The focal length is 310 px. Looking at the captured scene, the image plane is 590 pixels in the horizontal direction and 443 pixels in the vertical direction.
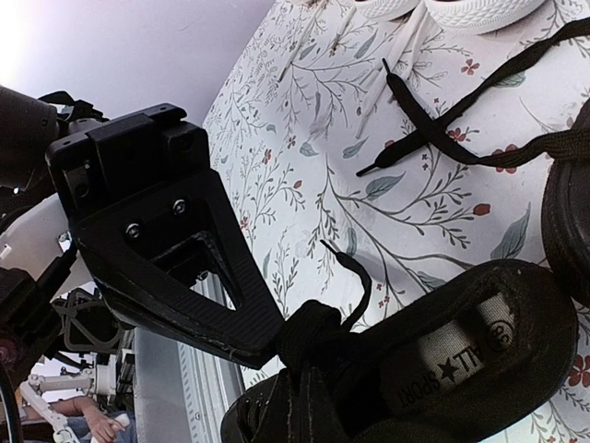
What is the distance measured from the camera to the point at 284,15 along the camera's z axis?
0.438 metres

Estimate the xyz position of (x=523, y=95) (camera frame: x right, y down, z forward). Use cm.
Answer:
(11.9, -6.5, 12.7)

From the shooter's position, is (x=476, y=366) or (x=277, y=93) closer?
(x=476, y=366)

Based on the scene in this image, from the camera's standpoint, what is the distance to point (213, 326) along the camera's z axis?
92mm

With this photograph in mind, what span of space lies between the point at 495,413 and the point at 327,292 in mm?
148

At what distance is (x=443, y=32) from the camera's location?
177 mm

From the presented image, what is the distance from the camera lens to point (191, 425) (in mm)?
335

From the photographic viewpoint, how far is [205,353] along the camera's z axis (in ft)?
1.155

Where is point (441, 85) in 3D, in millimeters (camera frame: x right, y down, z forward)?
(92, -86, 174)

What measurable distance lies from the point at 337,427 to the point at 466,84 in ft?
0.609

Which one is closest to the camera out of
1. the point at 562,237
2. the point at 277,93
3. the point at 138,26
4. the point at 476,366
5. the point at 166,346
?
the point at 562,237

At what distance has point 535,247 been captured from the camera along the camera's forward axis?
0.111 metres

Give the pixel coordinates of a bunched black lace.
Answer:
[318,334]

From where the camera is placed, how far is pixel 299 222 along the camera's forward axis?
262mm

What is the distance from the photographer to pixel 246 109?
1.446 feet

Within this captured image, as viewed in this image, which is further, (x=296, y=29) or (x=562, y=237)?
(x=296, y=29)

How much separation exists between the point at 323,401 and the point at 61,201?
12.3cm

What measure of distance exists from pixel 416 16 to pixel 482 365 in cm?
22.7
